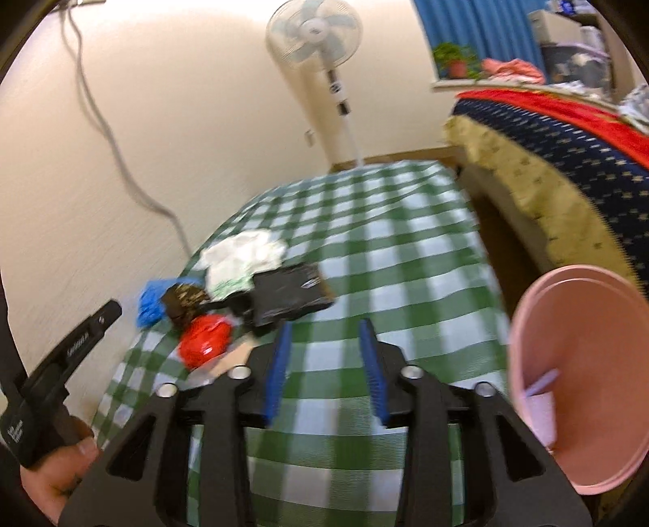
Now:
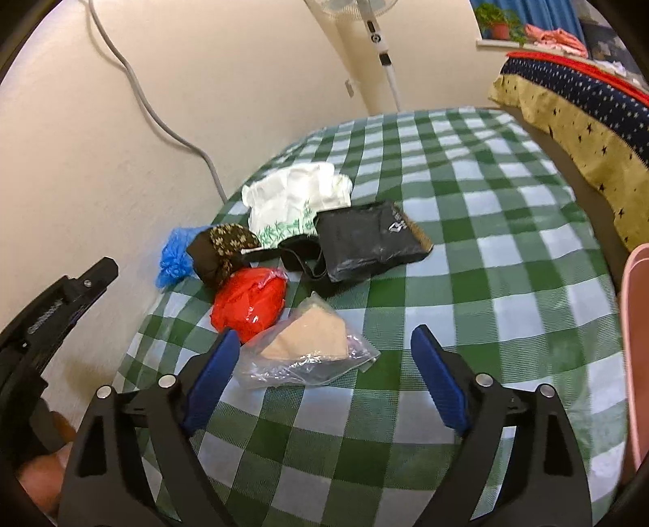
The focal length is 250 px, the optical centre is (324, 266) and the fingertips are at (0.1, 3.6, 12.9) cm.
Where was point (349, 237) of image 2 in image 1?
[273, 293]
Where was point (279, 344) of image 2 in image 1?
[221, 367]
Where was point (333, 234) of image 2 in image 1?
[263, 290]
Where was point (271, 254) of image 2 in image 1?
[222, 304]
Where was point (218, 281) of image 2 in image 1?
[184, 324]
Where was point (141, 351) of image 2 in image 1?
[125, 376]
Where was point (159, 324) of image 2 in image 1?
[139, 355]
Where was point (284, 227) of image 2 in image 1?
[232, 284]
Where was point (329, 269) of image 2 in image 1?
[257, 316]
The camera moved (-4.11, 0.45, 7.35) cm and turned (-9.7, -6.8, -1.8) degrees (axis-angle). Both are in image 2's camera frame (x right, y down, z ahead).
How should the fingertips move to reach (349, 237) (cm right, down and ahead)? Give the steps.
Match in image 1: (273, 293)
Lens distortion: small
Without the rotation = (273, 293) rotated by (9.7, 6.8, 1.8) degrees = (303, 249)
Parallax in x = 303 - 349 = -46 px
Pixels from centre = 303 - 324 = -21 px
Depth = (focal length * move right - pixels from centre * move ahead) / parallax = (250 * (-4.11) - (-21) * 7.35) / (-46) = (-1027.5 - (-154.35)) / (-46) = -873.15 / (-46) = 19.0 cm
Right of the camera = (x - centre x) * depth / focal length = (349 - 324) * 19.0 / 250 = 1.9 cm
Down from the camera = (y - centre y) * depth / focal length = (237 - 266) * 19.0 / 250 = -2.2 cm
From the fingertips = (right, down, depth) - fingertips = (1.9, -2.2, 19.0) - (0.1, 3.6, 12.9) = (1.8, -5.8, 6.1) cm
Would closing now pinch that exact spot? no
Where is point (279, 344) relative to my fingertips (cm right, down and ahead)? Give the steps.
Match in image 1: (221, 367)
Lens distortion: too large to triangulate
Depth by eye ~ 14.3 cm
Right of the camera ~ -2.7 cm
Down from the camera ~ 4.7 cm
From the fingertips = (right, down, depth) - fingertips = (-2.7, 4.7, 14.3) - (0.1, 3.6, 12.9) = (-2.8, 1.1, 1.4) cm
Would closing now pinch that exact spot? maybe
